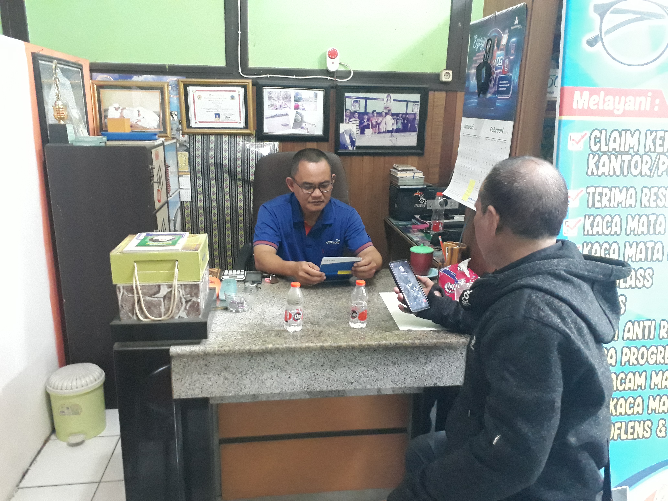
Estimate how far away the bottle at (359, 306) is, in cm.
159.0
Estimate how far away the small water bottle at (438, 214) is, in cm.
265.0
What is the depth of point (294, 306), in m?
1.49
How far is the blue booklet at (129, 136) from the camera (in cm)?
244.0
